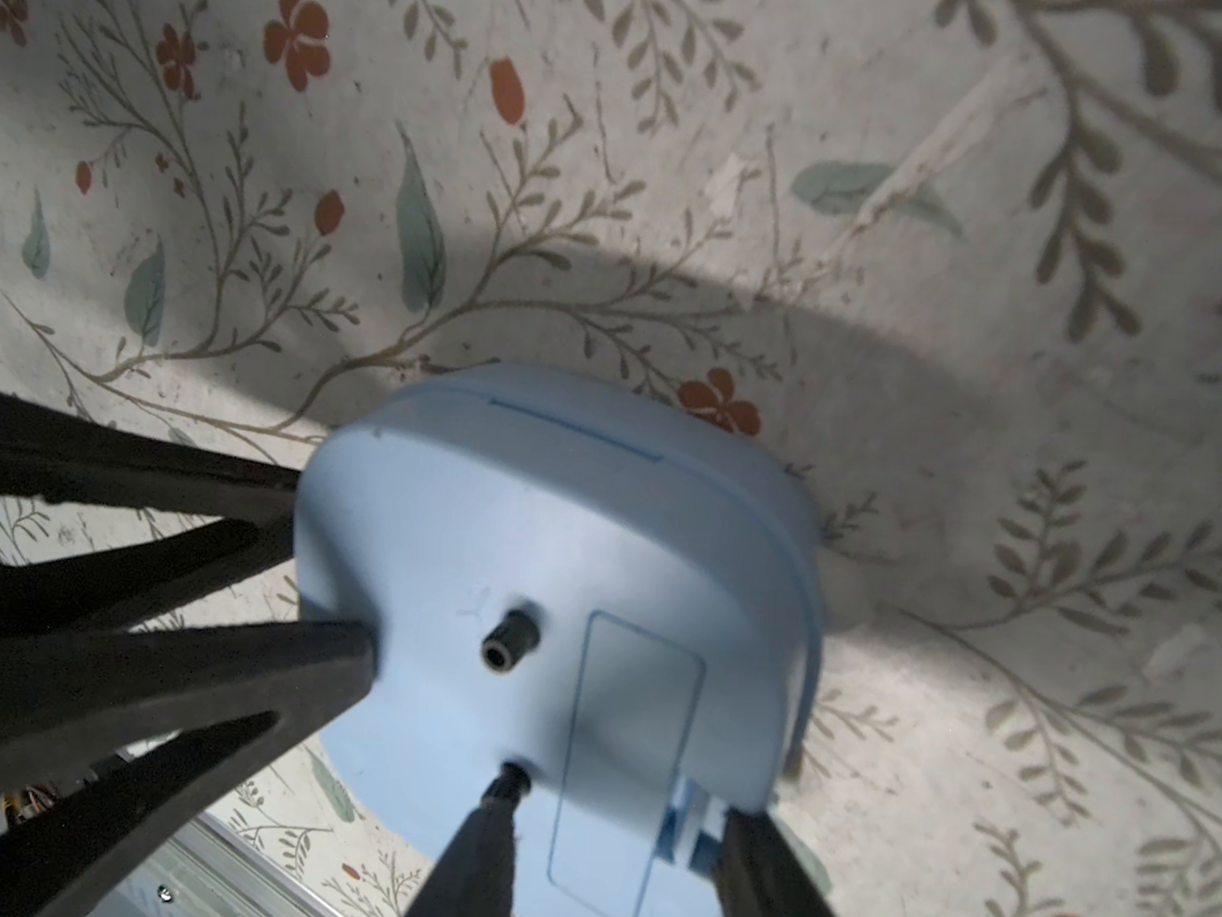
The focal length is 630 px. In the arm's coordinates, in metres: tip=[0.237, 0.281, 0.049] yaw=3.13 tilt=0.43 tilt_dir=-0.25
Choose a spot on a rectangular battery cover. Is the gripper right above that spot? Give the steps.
Rectangular battery cover: at (626, 758)
Where the gripper would land: (632, 828)
Offset right in the picture ≈ 0.000 m
Offset up in the picture ≈ 0.013 m
Picture right, in the arm's axes = (cos(yaw), sin(yaw)) = (cos(3.13), sin(3.13)) = (-1.000, 0.012)
Picture up, in the arm's axes = (-sin(yaw), cos(yaw)) = (-0.012, -1.000)
Move = offset right × picture right + offset up × picture up = 0.000 × (-1.000, 0.012) + 0.013 × (-0.012, -1.000) = (0.000, -0.013) m
Goal = tip + move = (0.237, 0.281) + (0.000, -0.013) = (0.237, 0.268) m
Length of the move = √(0.000² + (-0.013)²) = 0.013 m
Lined up (within 0.02 m)? 0.013 < 0.02, so yes
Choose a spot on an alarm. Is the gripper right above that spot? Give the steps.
Alarm: at (558, 535)
Where the gripper would land: (632, 828)
Offset right in the picture ≈ -0.011 m
Offset up in the picture ≈ 0.045 m
Picture right, in the arm's axes = (cos(yaw), sin(yaw)) = (cos(3.13), sin(3.13)) = (-1.000, 0.012)
Picture up, in the arm's axes = (-sin(yaw), cos(yaw)) = (-0.012, -1.000)
Move = offset right × picture right + offset up × picture up = -0.011 × (-1.000, 0.012) + 0.045 × (-0.012, -1.000) = (0.010, -0.045) m
Goal = tip + move = (0.237, 0.281) + (0.010, -0.045) = (0.247, 0.236) m
Length of the move = √(0.010² + (-0.045)²) = 0.046 m
Lined up (within 0.02 m)? 0.046 ≥ 0.02, so no
